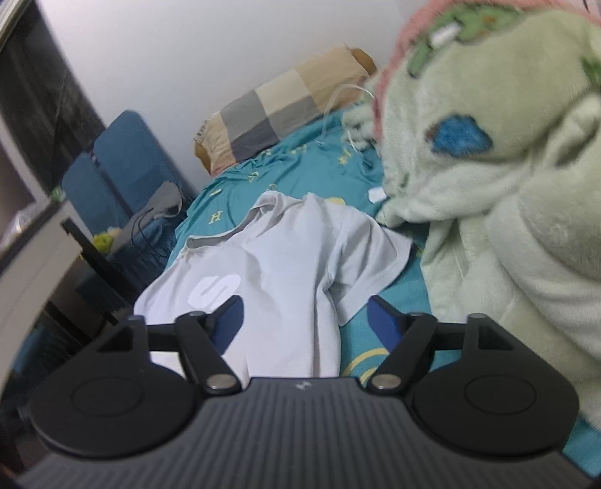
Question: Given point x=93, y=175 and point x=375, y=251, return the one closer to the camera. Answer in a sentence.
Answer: The nearer one is point x=375, y=251.

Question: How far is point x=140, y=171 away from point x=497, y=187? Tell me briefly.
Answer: 151.1 cm or so.

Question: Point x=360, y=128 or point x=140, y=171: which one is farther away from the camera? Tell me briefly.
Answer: Point x=140, y=171.

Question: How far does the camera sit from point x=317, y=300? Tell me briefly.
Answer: About 29.2 cm from the camera.

